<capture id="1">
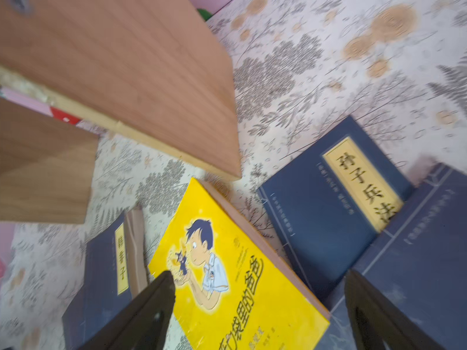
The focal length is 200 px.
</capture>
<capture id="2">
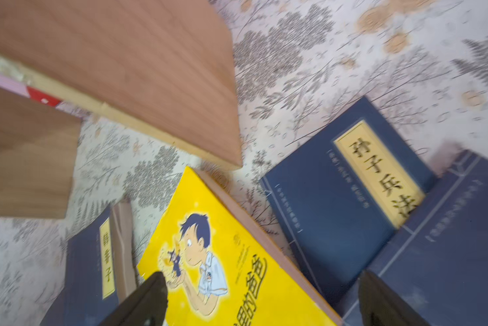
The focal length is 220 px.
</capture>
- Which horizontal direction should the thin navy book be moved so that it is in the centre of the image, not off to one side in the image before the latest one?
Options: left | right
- left
